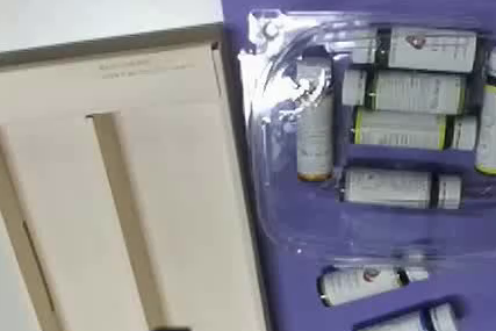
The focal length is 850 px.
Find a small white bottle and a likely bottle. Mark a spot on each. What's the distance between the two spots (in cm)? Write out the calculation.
Small white bottle: at (428, 324), depth ≈ 61.0 cm
Likely bottle: at (412, 48), depth ≈ 51.6 cm
Offset in the image plane ≈ 17.6 cm
Depth offset = 61.0 − 51.6 = 9.4 cm
Straight-line distance = √(offset in the image plane² + depth offset²) = √(17.6² + 9.4²) = 20.0 cm
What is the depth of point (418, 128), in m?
0.54
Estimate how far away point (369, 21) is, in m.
0.52
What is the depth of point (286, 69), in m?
0.55
